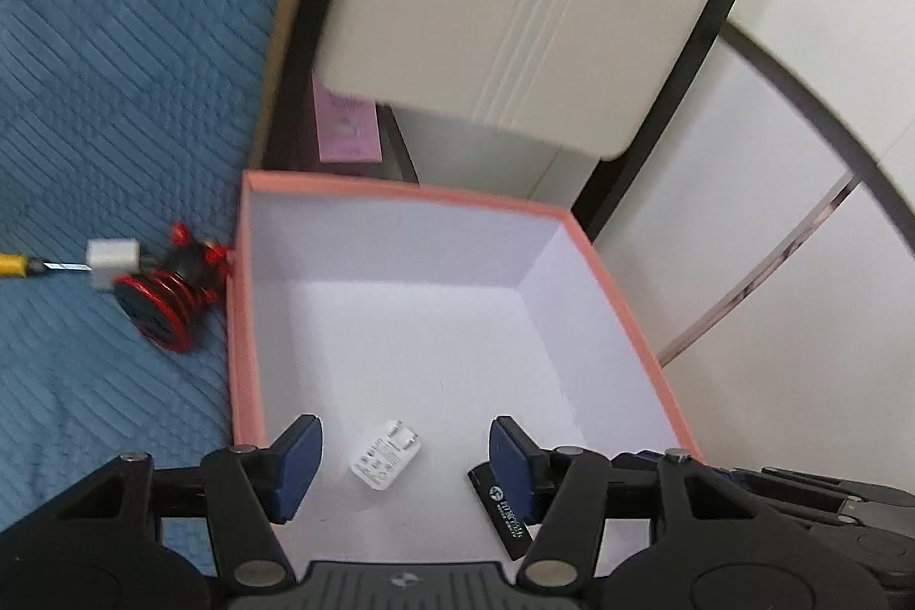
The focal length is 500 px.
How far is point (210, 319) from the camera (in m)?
0.40
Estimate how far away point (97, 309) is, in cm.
36.1
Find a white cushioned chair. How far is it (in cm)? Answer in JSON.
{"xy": [534, 10], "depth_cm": 30.8}
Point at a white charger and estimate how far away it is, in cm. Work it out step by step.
Pixel: (383, 456)
Edges: (372, 442), (403, 469)
Apparent span = √((403 − 372)² + (469 − 442)²) = 41 px
True span ≈ 2.7 cm
Depth = focal length × true span / apparent span = 500 × 2.7 / 41 = 32.9 cm
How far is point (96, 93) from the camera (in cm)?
27.5
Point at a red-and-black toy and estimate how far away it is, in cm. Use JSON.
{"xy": [171, 301], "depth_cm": 33.0}
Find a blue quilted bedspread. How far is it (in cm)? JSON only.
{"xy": [45, 96], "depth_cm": 26.2}
